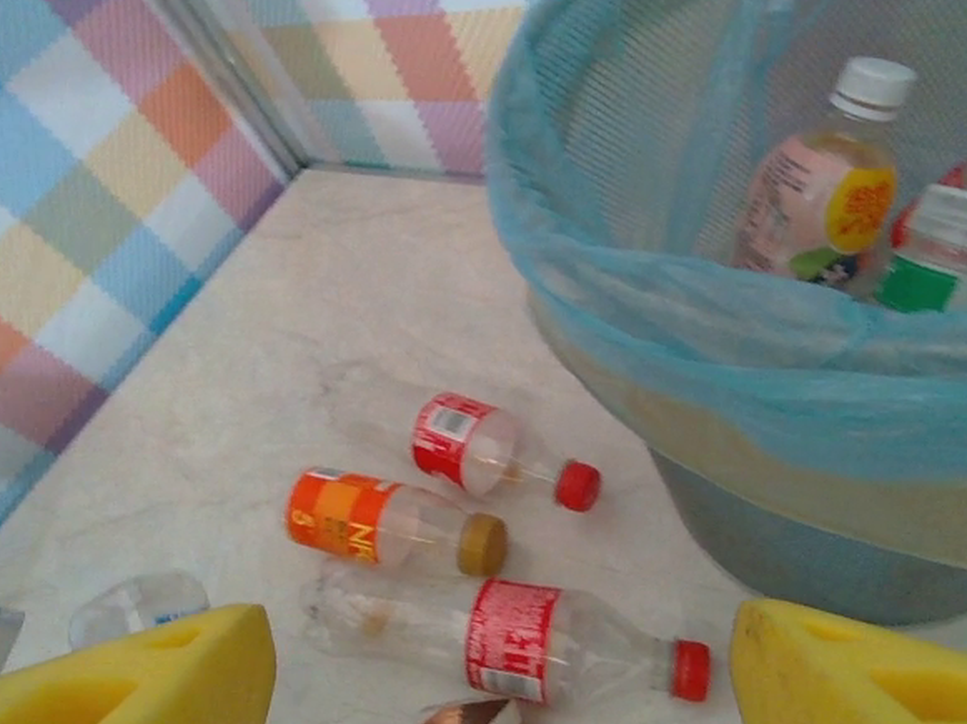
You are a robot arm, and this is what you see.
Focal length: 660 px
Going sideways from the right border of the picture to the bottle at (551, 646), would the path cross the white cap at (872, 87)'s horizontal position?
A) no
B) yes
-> B)
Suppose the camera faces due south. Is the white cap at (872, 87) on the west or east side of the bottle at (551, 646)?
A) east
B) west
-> B)
